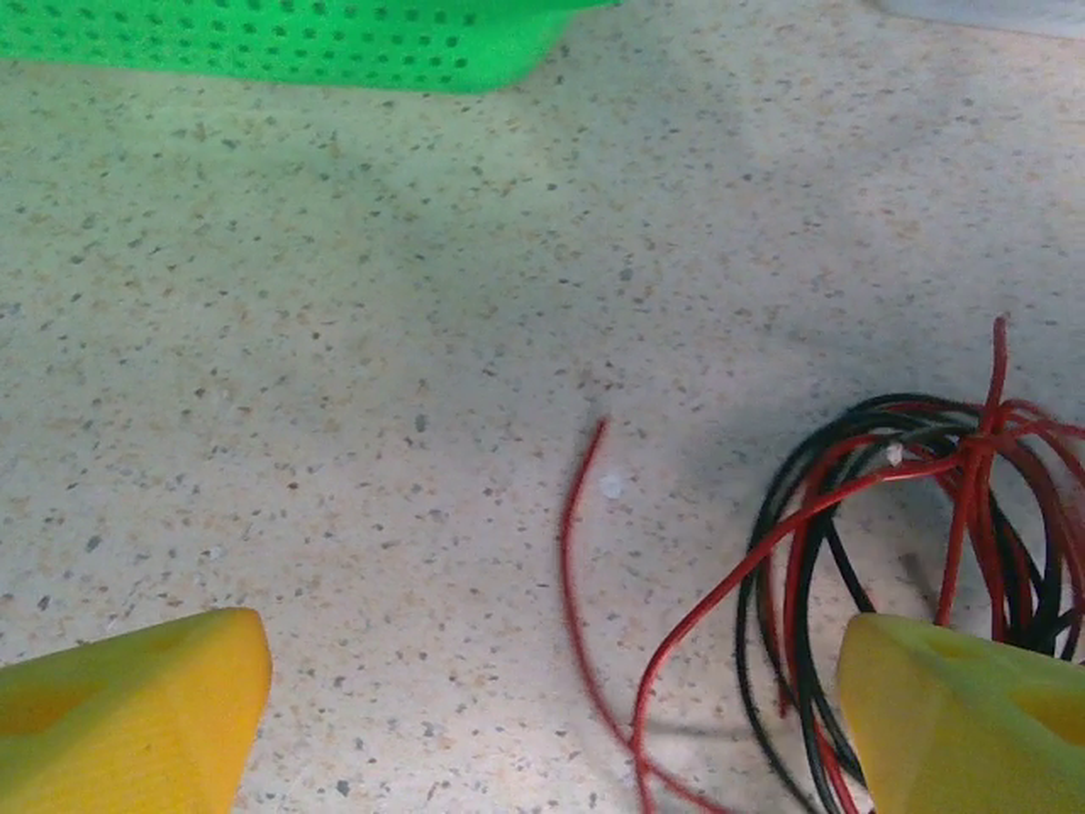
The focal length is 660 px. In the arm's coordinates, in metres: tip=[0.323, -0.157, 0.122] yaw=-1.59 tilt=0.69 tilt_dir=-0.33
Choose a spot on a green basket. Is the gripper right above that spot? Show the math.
Green basket: pixel (458, 46)
Going straight down, the gripper lands at: (463, 583)
Error right in the image ≈ -0.011 m
Error up in the image ≈ 0.144 m
Image right, in the arm's axes = (cos(yaw), sin(yaw)) = (cos(-1.59), sin(-1.59)) = (-0.019, -1.000)
Image up, in the arm's axes = (-sin(yaw), cos(yaw)) = (1.000, -0.019)
Move = error right · image right + error up · image up = -0.011 · (-0.019, -1.000) + 0.144 · (1.000, -0.019) = (0.144, 0.008) m
Goal = tip + move = (0.323, -0.157) + (0.144, 0.008) = (0.467, -0.149) m
Length of the move = √(0.144² + 0.008²) = 0.144 m
Lined up (within 0.02 m)? 0.144 ≥ 0.02, so no
